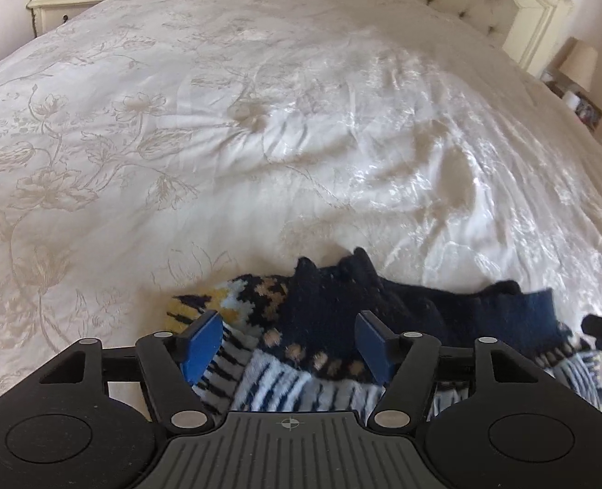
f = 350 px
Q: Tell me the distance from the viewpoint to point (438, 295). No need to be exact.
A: approximately 0.28m
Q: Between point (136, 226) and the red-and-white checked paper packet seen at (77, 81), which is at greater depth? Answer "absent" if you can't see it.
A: absent
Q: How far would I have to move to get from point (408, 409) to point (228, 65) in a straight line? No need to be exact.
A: approximately 0.51m
